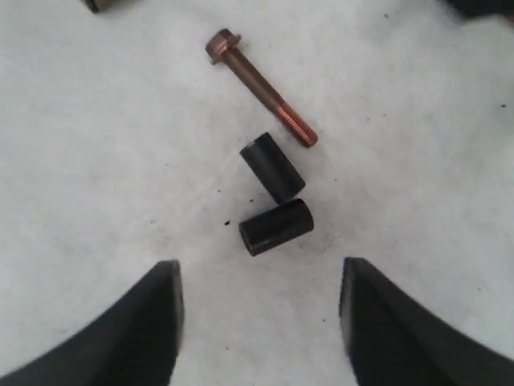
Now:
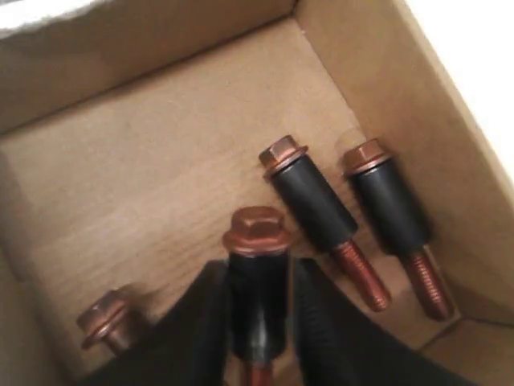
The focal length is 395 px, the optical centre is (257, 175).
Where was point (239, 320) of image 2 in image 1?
moved
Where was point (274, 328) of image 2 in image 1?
moved
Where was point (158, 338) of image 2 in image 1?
on the gripper
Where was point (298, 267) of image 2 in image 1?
on the gripper
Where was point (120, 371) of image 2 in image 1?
on the gripper
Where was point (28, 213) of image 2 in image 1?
out of view
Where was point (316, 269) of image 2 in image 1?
on the gripper
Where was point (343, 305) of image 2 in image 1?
on the gripper
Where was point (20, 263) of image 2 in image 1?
out of view
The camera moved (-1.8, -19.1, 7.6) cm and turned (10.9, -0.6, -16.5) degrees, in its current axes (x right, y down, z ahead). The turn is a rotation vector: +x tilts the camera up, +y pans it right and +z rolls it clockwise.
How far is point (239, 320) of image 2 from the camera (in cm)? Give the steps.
In image 1: it moved, so can't triangulate
Depth ≈ 10.5 cm
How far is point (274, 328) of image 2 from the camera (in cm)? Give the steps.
In image 1: it moved, so can't triangulate
Depth ≈ 10.4 cm
